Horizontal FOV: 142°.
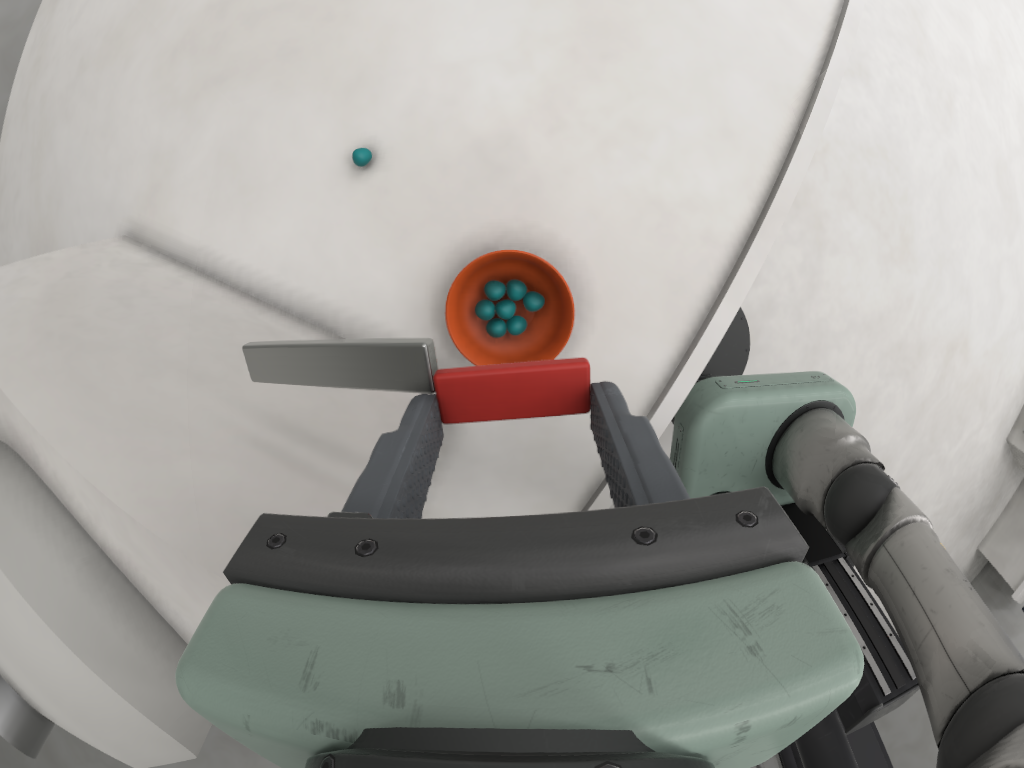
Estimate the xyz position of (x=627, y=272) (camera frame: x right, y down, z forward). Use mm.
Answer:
(126, -122, 428)

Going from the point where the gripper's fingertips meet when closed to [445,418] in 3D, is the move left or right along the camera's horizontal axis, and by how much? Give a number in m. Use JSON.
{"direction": "left", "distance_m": 0.027}

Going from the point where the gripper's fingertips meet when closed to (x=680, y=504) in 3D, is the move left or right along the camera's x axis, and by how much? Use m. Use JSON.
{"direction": "right", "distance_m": 0.031}

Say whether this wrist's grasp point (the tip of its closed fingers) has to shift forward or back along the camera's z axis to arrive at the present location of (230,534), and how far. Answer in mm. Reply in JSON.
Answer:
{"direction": "forward", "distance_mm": 27}

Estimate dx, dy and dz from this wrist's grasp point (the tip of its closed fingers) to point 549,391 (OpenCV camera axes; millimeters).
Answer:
(13, -8, -7)

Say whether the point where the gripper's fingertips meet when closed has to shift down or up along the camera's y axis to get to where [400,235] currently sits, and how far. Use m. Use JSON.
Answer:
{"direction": "up", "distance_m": 0.173}

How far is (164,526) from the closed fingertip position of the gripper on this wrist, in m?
0.211

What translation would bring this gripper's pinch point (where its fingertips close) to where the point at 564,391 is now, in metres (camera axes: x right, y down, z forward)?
(0.019, -0.008, -0.007)

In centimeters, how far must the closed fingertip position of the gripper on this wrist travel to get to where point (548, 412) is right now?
1.3

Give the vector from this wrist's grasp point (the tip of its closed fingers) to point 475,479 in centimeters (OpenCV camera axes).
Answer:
(-5.0, 11.7, 37.7)

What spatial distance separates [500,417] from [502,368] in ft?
0.066

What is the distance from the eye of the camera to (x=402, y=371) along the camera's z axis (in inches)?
6.35

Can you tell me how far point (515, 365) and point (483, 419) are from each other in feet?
0.082

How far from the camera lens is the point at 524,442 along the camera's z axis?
0.515 metres

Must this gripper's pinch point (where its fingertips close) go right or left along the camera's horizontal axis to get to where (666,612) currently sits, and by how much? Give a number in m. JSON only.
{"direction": "right", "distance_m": 0.021}

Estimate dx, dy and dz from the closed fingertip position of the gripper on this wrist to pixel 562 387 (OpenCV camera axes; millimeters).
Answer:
(18, -9, -8)

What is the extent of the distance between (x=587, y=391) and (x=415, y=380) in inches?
2.66

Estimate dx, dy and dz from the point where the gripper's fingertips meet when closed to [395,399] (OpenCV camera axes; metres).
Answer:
(-0.119, 0.005, 0.243)

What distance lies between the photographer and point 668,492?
0.094 metres

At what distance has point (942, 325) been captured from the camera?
47.49 inches
